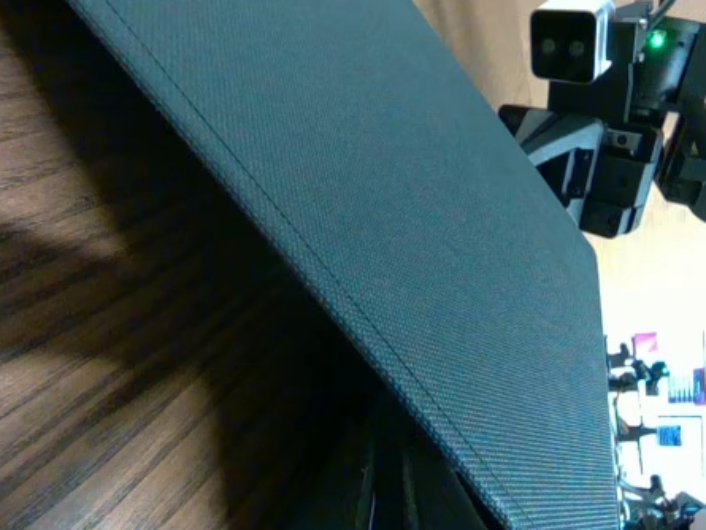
closer to viewer the spot at (254, 75) vs the spot at (189, 197): the spot at (254, 75)
distance from camera to the spot at (35, 500): 8.5 centimeters
true distance the spot at (698, 307) to the spot at (26, 192): 106.1 centimeters
the spot at (698, 307) camera distance: 89.2 centimeters
the spot at (26, 192) depth (from camera): 9.0 centimeters
distance from camera to the spot at (383, 43): 16.4 centimeters
depth of the spot at (511, 154): 21.4 centimeters
3D dist the spot at (35, 500) to the spot at (254, 75): 7.9 centimeters
